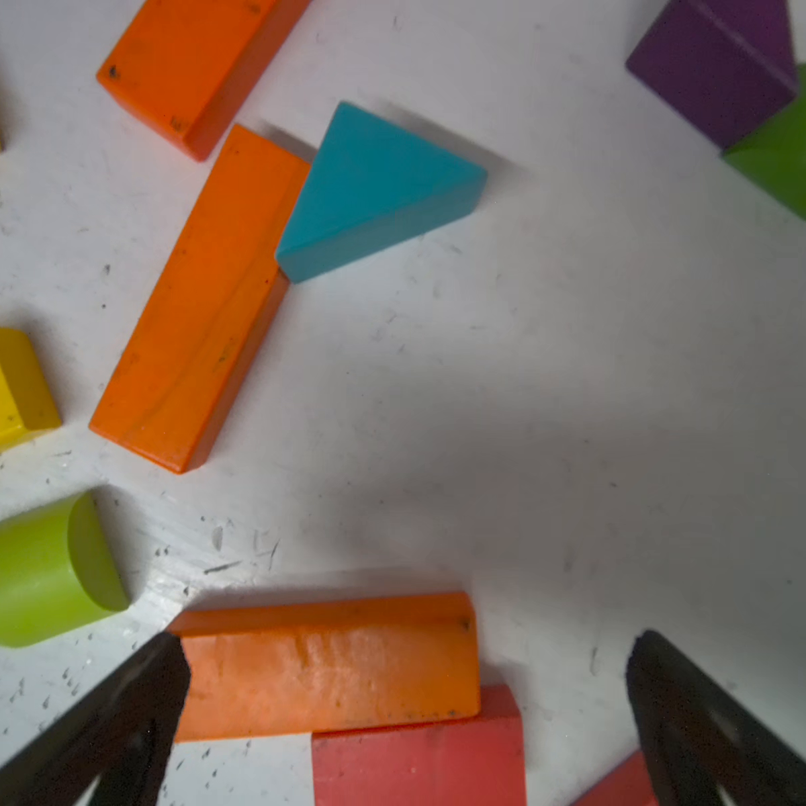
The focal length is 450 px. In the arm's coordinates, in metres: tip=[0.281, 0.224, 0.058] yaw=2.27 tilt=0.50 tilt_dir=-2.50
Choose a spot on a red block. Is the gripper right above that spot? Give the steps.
Red block: at (415, 761)
Where the gripper would land: (405, 577)
Error right in the image ≈ 0.002 m
Error up in the image ≈ -0.045 m
Image right, in the arm's axes = (cos(yaw), sin(yaw)) = (cos(2.27), sin(2.27)) = (-0.644, 0.765)
Image up, in the arm's axes = (-sin(yaw), cos(yaw)) = (-0.765, -0.644)
Move = error right · image right + error up · image up = 0.002 · (-0.644, 0.765) + (-0.045) · (-0.765, -0.644) = (0.033, 0.031) m
New position = tip + move = (0.281, 0.224) + (0.033, 0.031) = (0.314, 0.255) m
Distance to move = √(0.033² + 0.031²) = 0.045 m
Lined up (within 0.02 m)? 0.045 ≥ 0.02, so no
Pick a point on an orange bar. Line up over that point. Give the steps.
Orange bar: at (323, 669)
Where the gripper would land: (405, 577)
Error right in the image ≈ -0.024 m
Error up in the image ≈ -0.021 m
Image right, in the arm's axes = (cos(yaw), sin(yaw)) = (cos(2.27), sin(2.27)) = (-0.644, 0.765)
Image up, in the arm's axes = (-sin(yaw), cos(yaw)) = (-0.765, -0.644)
Move = error right · image right + error up · image up = -0.024 · (-0.644, 0.765) + (-0.021) · (-0.765, -0.644) = (0.032, -0.005) m
New position = tip + move = (0.281, 0.224) + (0.032, -0.005) = (0.313, 0.219) m
Distance to move = √(0.032² + (-0.005)²) = 0.032 m
Lined up to begin with (within 0.02 m)? 0.032 ≥ 0.02, so no
